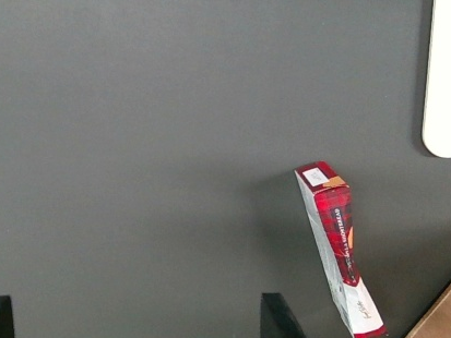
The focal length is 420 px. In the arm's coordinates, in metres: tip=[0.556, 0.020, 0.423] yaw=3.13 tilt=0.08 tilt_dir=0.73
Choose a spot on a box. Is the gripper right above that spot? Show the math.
Box: pixel (325, 190)
Spot straight below the gripper: (172, 133)
Offset right in the picture ≈ 0.179 m
Offset up in the picture ≈ -0.052 m
Picture right, in the arm's axes = (cos(yaw), sin(yaw)) = (cos(3.13), sin(3.13)) = (-1.000, 0.012)
Picture up, in the arm's axes = (-sin(yaw), cos(yaw)) = (-0.012, -1.000)
Move = offset right · picture right + offset up · picture up = 0.179 · (-1.000, 0.012) + (-0.052) · (-0.012, -1.000) = (-0.178, 0.054) m
Target = tip + move = (0.556, 0.020) + (-0.178, 0.054) = (0.378, 0.074) m
Distance to move = √((-0.178)² + 0.054²) = 0.186 m
Lined up (within 0.02 m)? 0.186 ≥ 0.02, so no
